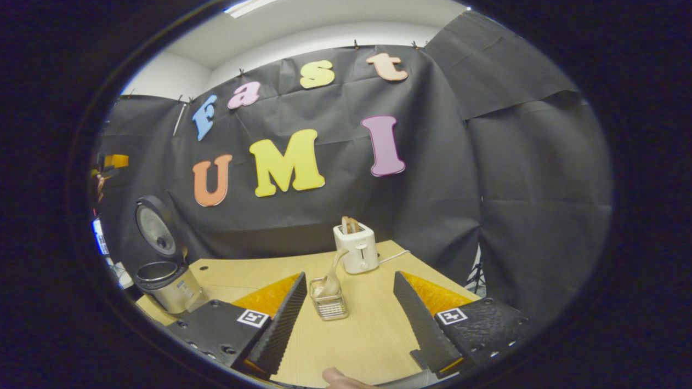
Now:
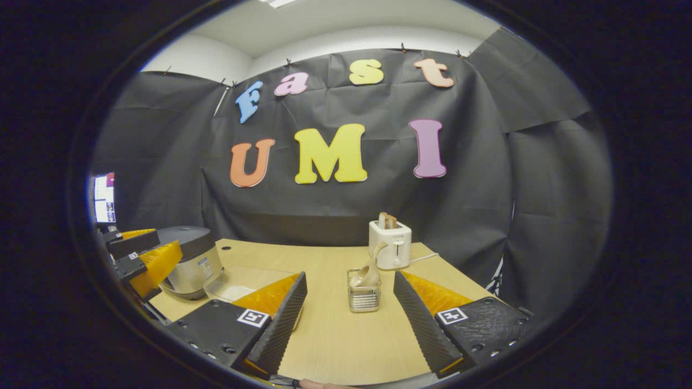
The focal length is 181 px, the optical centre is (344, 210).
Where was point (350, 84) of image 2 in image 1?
[301, 89]
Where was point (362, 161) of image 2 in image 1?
[317, 166]
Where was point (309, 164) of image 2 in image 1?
[266, 175]
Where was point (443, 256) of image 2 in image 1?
[414, 252]
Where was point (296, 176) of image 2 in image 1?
[256, 189]
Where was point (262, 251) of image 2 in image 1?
[237, 268]
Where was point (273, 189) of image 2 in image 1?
[236, 205]
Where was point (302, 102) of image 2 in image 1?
[255, 113]
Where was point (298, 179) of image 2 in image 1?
[258, 192]
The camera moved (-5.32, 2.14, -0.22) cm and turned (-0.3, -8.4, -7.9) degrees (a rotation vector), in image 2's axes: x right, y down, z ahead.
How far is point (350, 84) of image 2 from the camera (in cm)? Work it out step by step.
Match in image 1: (301, 89)
Lens distortion: too large to triangulate
Depth by eye: about 77.3 cm
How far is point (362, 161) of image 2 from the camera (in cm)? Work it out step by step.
Match in image 1: (317, 166)
Lens distortion: too large to triangulate
Depth by eye: about 77.5 cm
